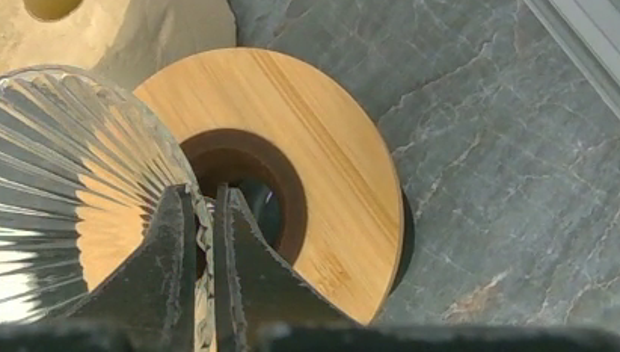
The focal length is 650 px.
If you measured straight from the surface at (220, 247) to the surface at (172, 2) with a ruler, what would you get? (Unit: cm)
The segment joining the surface at (220, 247) and the surface at (172, 2) has a length of 23.1 cm.
If you measured straight from the surface at (406, 163) to the surface at (138, 77) with a ruler, what would you get? (Unit: cm)
The segment joining the surface at (406, 163) and the surface at (138, 77) has a length of 14.8 cm.
If you measured straight from the surface at (604, 129) to the surface at (548, 67) with a ruler, what would you get? (Unit: cm)
The segment joining the surface at (604, 129) and the surface at (548, 67) has a length of 4.0 cm.
